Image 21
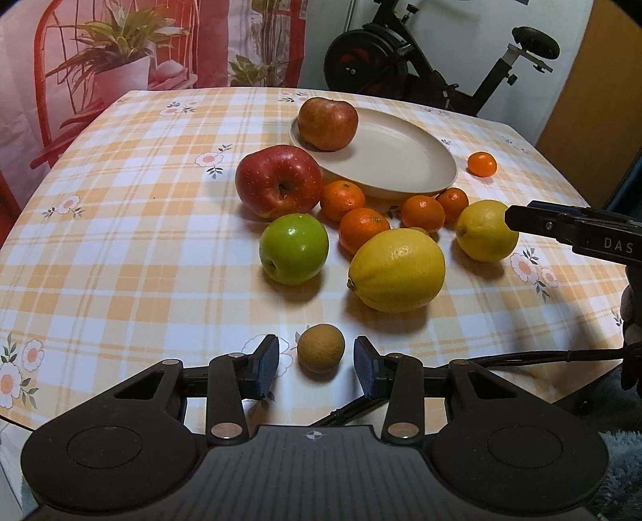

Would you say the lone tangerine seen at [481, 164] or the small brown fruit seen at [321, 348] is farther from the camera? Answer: the lone tangerine
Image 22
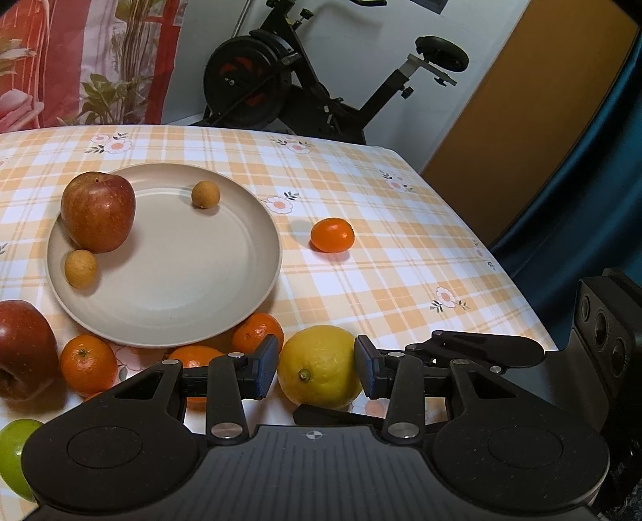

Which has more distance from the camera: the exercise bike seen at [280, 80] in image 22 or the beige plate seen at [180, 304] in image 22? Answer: the exercise bike
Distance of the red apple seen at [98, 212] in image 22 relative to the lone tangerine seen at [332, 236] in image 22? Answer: 20.6 centimeters
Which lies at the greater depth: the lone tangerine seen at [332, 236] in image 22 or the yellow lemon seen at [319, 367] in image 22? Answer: the lone tangerine
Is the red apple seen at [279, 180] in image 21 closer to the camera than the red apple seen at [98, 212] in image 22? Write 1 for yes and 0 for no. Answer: 0
